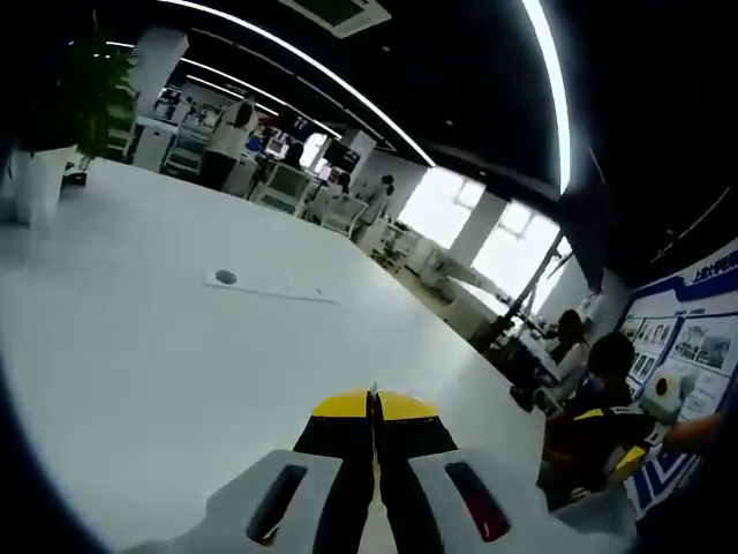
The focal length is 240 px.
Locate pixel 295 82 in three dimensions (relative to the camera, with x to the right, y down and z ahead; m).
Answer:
(-1.858, -4.636, 4.212)

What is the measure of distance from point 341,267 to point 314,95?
635.8 centimetres

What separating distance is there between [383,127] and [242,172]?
162.81 inches

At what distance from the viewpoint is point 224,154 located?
1.85m

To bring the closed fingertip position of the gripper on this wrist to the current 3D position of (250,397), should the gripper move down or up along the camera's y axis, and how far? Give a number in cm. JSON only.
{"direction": "down", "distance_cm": 7.6}

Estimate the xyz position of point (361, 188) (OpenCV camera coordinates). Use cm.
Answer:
(-34.5, -248.9, 654.4)

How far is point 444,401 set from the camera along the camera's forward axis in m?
0.39

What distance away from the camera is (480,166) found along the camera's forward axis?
13.171 ft

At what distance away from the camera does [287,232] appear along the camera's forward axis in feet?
2.51

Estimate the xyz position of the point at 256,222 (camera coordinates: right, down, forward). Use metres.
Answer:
(-0.363, -0.171, 0.682)

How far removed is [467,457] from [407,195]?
20.049 ft

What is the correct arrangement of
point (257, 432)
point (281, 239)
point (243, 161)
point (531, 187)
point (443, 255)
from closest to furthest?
point (257, 432) → point (281, 239) → point (243, 161) → point (531, 187) → point (443, 255)

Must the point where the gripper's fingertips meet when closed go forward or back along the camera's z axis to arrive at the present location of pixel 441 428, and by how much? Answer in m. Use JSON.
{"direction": "back", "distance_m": 0.058}

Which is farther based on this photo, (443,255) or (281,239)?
(443,255)

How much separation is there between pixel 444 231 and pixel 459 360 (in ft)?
16.19

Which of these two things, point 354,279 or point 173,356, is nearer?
point 173,356

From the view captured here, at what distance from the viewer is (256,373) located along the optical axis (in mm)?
245

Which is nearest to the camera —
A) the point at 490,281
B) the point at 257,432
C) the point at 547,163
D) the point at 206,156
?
the point at 257,432

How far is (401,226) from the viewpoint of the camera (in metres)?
5.00

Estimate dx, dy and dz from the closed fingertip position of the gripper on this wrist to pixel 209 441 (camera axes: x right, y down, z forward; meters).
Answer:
(-0.140, 0.091, 0.014)

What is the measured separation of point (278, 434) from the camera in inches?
7.51

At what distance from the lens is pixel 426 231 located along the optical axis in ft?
17.77

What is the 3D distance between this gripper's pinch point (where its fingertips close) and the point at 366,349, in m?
0.31

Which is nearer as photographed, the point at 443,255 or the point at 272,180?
the point at 272,180

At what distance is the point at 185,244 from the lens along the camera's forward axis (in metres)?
0.36

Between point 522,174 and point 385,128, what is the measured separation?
11.333 feet

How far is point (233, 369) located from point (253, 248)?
1.186ft
